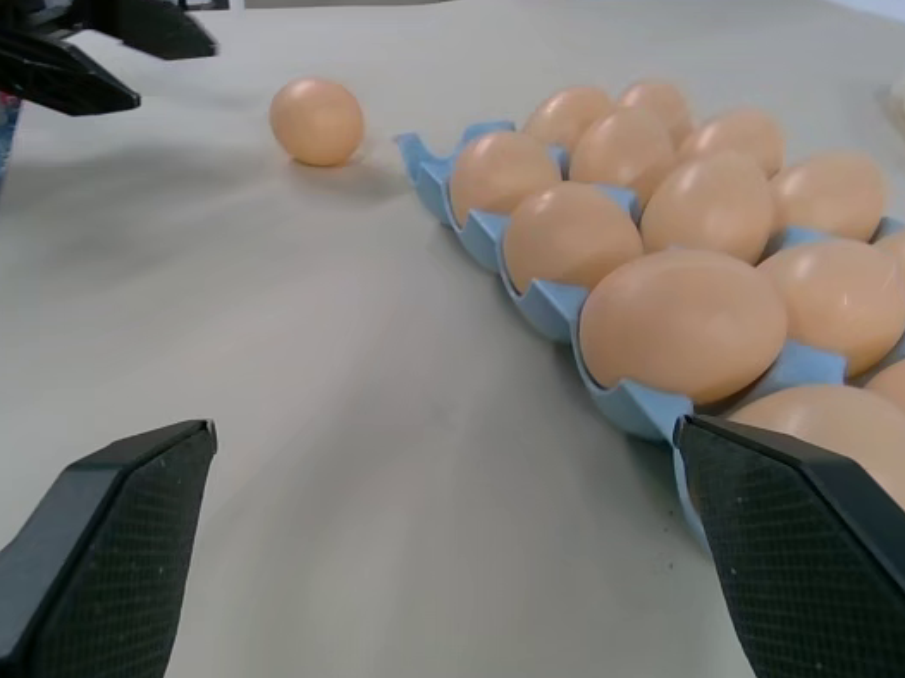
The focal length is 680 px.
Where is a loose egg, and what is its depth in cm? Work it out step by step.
Pixel: (315, 119)
Edge pixels: (270, 122), (363, 122)
Apparent size = 363 - 270 = 93 px
Physical size ≈ 4.5 cm
Depth = focal length * physical size / apparent size = 680 * 4.5 / 93 = 32.9 cm
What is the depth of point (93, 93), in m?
0.277
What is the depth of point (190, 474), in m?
0.093
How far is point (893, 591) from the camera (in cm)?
6.0
